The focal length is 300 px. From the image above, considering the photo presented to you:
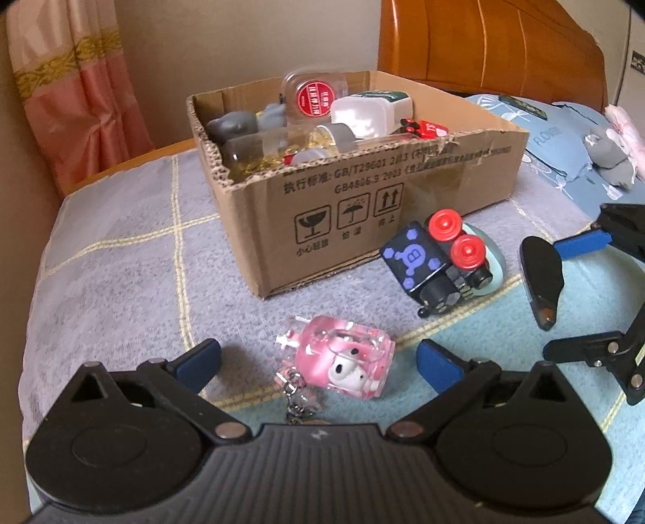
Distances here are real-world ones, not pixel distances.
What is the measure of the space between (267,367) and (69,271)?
7.27 inches

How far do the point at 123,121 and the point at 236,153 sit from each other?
54.2cm

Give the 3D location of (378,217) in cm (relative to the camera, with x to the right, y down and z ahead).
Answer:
(3.4, -3.0, 17.0)

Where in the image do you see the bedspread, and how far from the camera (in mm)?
(121, 262), 189 mm

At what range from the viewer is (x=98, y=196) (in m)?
0.253

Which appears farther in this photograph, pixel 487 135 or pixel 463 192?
pixel 463 192

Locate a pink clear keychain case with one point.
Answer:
(342, 363)

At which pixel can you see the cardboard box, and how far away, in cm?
(362, 202), 15.5 cm

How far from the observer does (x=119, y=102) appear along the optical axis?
0.462m

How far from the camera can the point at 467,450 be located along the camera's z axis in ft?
0.151

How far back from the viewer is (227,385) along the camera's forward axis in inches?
5.41

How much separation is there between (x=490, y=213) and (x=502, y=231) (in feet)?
0.078

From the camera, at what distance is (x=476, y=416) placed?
0.058 m

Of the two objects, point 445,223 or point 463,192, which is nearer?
point 445,223

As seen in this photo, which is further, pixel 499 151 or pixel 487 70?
pixel 487 70

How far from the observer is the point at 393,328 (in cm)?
16.0

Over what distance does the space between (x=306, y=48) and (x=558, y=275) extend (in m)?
0.889

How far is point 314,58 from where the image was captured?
0.750 m

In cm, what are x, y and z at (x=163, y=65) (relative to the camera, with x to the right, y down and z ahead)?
(-42.7, -56.5, 60.0)

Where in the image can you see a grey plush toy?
(612, 157)

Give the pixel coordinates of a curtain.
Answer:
[72, 81]

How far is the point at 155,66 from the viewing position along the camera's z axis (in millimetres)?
591

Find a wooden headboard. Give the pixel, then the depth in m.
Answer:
(483,44), 0.663 m
